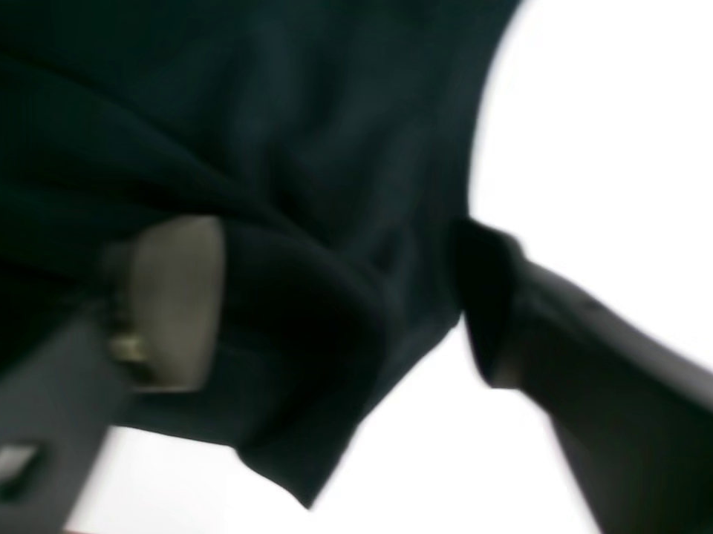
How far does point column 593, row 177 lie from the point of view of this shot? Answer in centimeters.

20.2 centimeters

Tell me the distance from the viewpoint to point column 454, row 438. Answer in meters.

0.205 meters

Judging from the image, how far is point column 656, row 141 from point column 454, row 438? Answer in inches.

6.9 inches

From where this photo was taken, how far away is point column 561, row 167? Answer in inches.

7.8 inches

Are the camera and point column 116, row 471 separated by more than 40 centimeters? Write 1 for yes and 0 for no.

0

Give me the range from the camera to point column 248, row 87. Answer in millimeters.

121 millimeters

